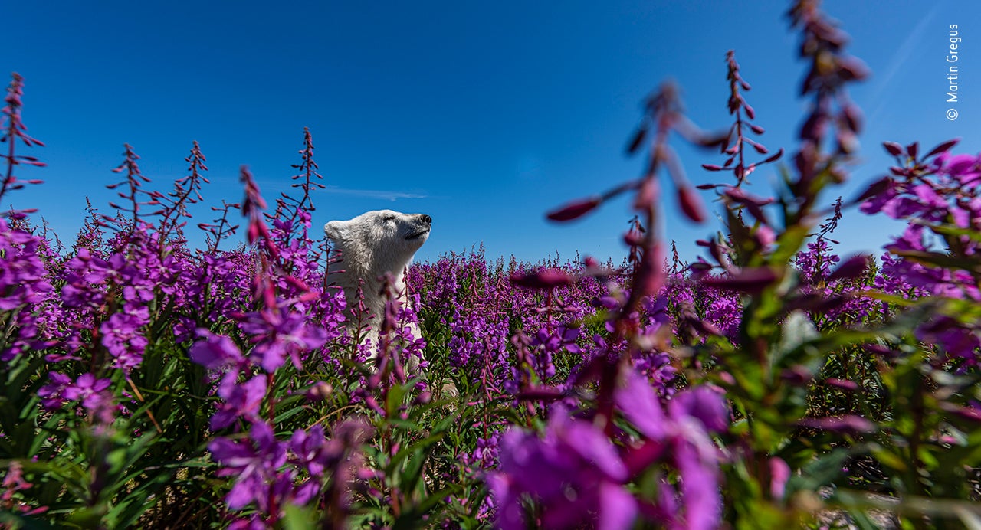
How far into the scene is the magenta flower blossom at (280, 336), counting from the camera? 146 mm
depth from camera for the dark red flower bud at (745, 280) 92 mm
Depth reading at the point at (704, 413)? 86 mm
Camera distance of the point at (835, 93)? 111 mm
